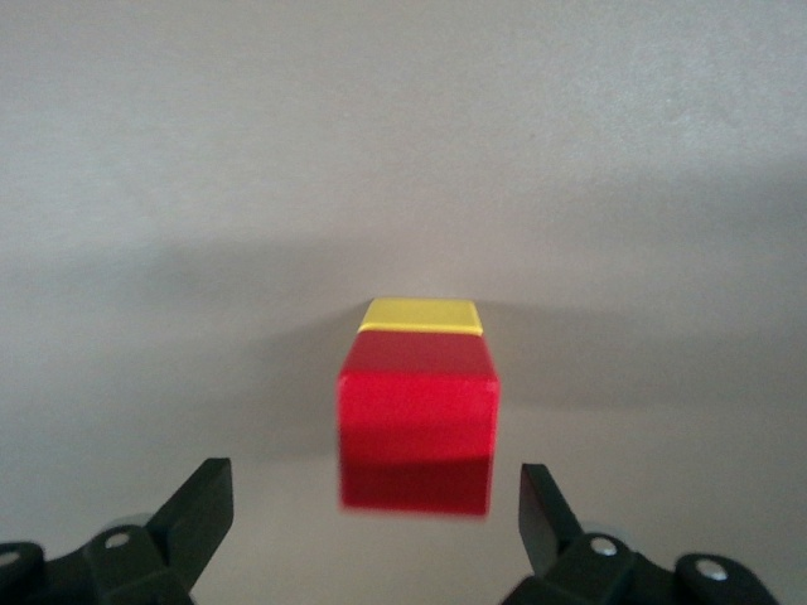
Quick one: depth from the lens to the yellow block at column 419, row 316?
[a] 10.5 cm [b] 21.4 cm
b
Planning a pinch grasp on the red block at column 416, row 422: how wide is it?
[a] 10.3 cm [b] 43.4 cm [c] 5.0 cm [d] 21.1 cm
c
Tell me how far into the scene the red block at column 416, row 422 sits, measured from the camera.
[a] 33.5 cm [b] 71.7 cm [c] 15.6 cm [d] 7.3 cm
c
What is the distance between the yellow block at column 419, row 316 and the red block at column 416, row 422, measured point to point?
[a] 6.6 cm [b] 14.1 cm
a
